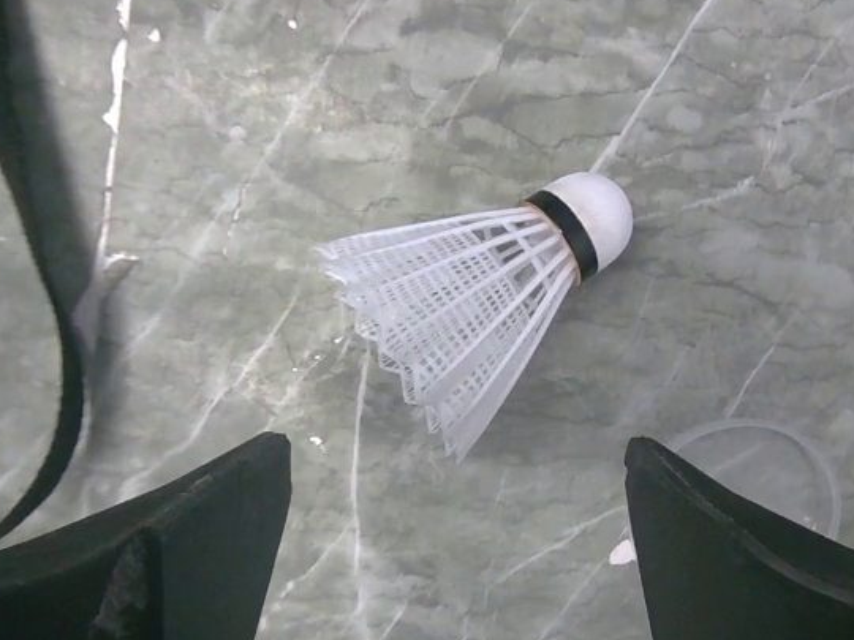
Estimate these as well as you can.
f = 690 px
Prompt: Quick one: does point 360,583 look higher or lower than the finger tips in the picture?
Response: lower

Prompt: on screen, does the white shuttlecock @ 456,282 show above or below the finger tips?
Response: above

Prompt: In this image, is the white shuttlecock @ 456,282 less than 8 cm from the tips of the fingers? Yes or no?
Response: yes

